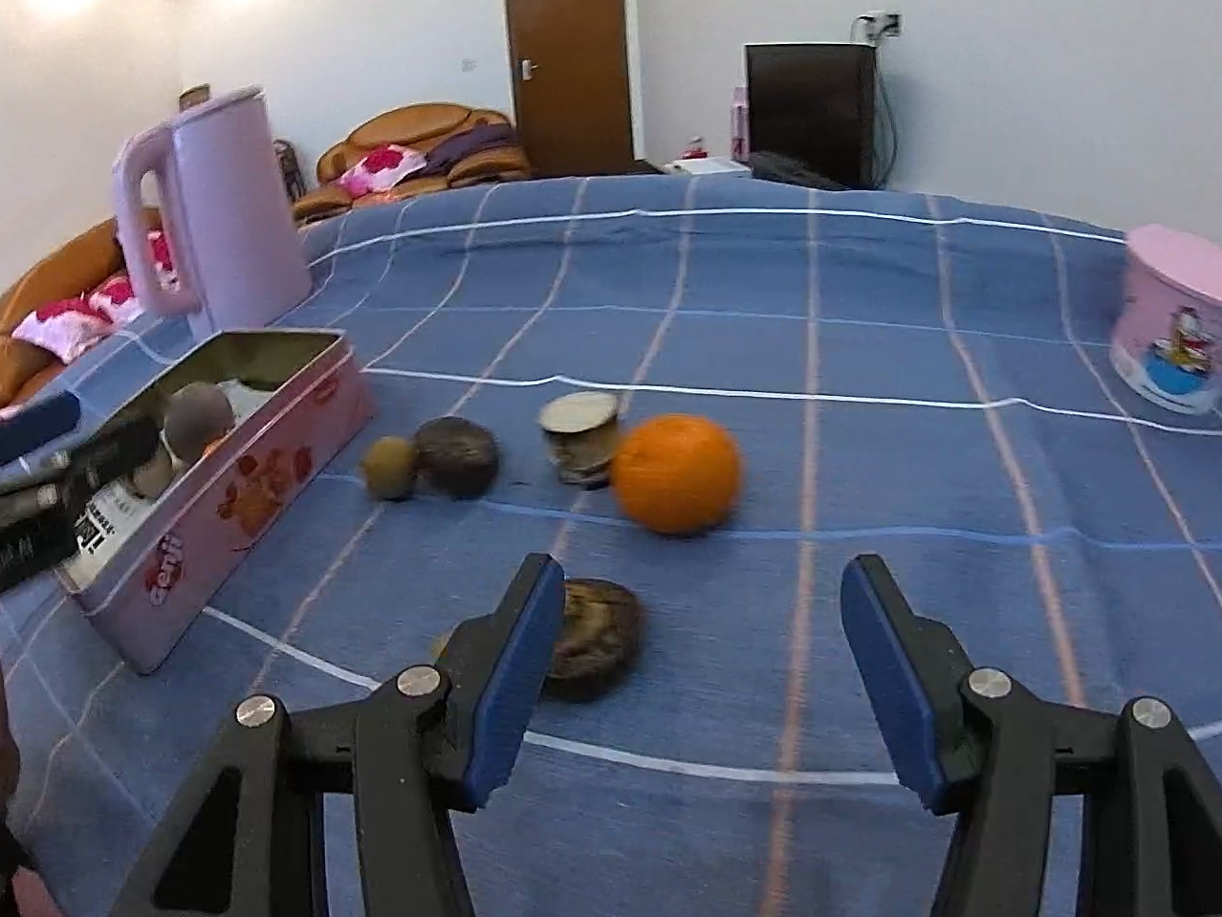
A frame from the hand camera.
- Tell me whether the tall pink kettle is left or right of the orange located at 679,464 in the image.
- left
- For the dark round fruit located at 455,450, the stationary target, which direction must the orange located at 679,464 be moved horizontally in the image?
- left
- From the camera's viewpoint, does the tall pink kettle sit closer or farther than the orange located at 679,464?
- farther
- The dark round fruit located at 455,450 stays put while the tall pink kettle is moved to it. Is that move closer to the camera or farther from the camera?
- closer
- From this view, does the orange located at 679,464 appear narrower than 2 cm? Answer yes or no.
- no
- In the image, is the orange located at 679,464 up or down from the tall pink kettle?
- down
